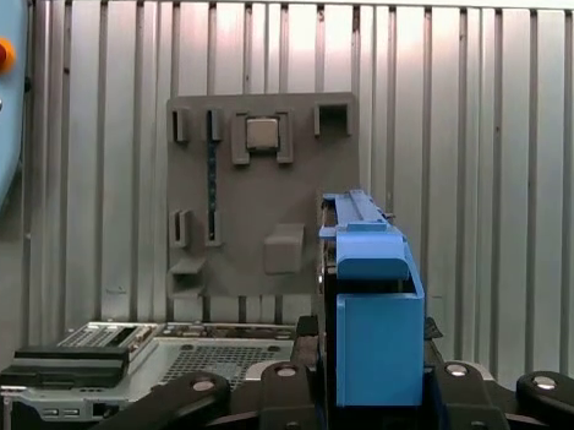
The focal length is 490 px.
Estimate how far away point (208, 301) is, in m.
0.534
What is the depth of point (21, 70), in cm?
49.6
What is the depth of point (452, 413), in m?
0.092
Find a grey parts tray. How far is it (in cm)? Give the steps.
Position in the image: (253, 158)
Edges: (262, 95), (264, 293)
Size in the image = √((264 - 262)² + (293 - 95)²) = 198 px
Real size ≈ 21.5 cm
Depth = focal length · real size / size in the image = 490 · 21.5 / 198 = 53.2 cm
